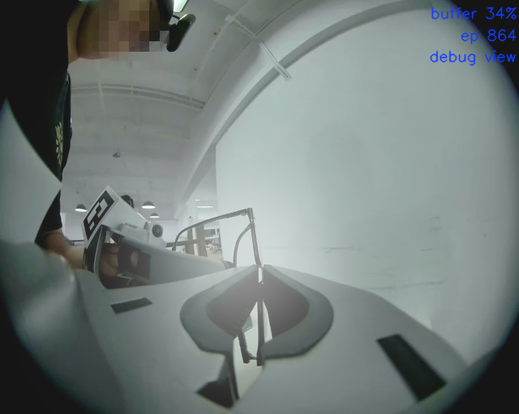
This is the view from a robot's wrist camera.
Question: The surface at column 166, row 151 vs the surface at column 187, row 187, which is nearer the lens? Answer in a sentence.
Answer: Of the surface at column 166, row 151 and the surface at column 187, row 187, the lower depth value goes to the surface at column 187, row 187.

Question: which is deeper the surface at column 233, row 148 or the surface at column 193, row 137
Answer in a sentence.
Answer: Comparing the surface at column 233, row 148 with the surface at column 193, row 137, the object at greater depth is the surface at column 193, row 137.

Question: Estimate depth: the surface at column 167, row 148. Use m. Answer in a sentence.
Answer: Along the camera's viewing axis, the surface at column 167, row 148 is 2.85 metres out.

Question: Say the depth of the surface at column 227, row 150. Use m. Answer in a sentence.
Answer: In this image, the depth of the surface at column 227, row 150 is roughly 1.06 metres.

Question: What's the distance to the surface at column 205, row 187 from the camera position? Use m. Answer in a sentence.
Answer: The estimated depth of the surface at column 205, row 187 from the camera is 4.28 metres.

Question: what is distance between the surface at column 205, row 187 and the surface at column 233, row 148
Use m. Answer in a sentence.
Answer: As the crow flies, the surface at column 205, row 187 to the surface at column 233, row 148 is 3.77 metres.

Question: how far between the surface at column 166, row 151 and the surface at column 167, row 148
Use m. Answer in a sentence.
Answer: The segment joining the surface at column 166, row 151 and the surface at column 167, row 148 has a length of 0.12 metres.

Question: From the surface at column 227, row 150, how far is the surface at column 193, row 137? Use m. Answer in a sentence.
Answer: The actual distance between the surface at column 227, row 150 and the surface at column 193, row 137 is close to 1.79 metres.

